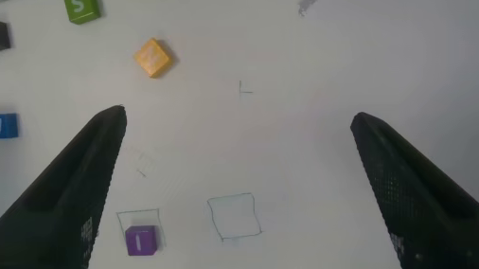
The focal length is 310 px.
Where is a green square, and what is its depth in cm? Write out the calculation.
Location: (80, 0)
Endpoints: (66, 10), (96, 2)
Apparent size = sqrt((96 - 66)^2 + (10 - 2)^2) = 31 px
True size: about 3.3 cm
Distance = focal length * true size / apparent size = 310 * 3.3 / 31 = 33.0 cm
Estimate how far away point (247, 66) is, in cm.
31.7
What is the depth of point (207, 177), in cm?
33.6
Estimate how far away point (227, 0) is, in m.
0.313
